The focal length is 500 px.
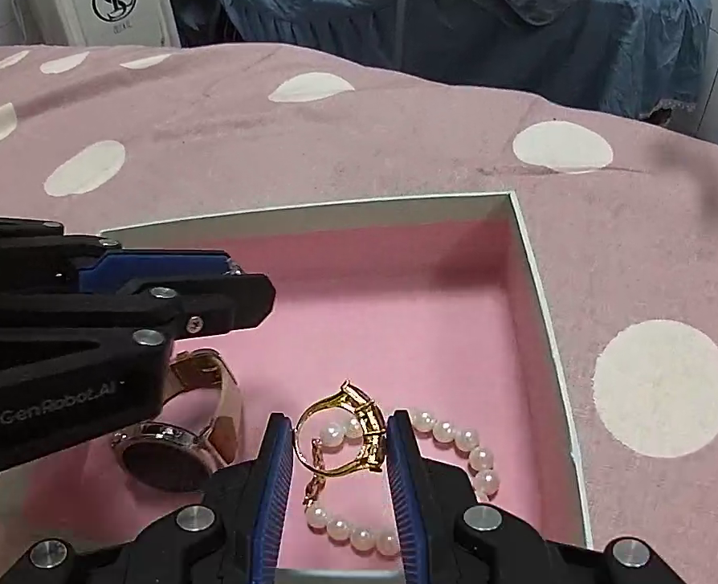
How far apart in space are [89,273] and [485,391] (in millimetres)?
155

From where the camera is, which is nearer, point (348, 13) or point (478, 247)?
point (478, 247)

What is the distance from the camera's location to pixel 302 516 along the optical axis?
0.171 m

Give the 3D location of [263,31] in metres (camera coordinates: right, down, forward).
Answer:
(-0.264, -0.739, 1.240)

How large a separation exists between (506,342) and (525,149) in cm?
15.5

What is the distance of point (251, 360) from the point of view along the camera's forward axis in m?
0.219

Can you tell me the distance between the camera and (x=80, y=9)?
1013mm

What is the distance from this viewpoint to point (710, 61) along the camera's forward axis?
0.899 metres

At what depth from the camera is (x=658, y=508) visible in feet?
0.487

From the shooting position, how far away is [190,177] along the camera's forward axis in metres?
0.313

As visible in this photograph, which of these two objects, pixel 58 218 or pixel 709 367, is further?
pixel 58 218

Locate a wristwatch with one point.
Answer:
(171, 454)

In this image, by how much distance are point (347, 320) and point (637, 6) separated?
0.706m

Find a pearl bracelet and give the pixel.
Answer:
(456, 442)

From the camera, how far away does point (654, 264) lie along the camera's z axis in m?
0.223

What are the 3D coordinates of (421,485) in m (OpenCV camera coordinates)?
(0.012, 0.037, 0.089)

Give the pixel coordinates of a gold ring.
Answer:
[361, 411]

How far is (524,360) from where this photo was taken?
0.193 meters

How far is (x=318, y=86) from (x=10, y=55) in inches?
24.80

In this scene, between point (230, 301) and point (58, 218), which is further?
point (58, 218)
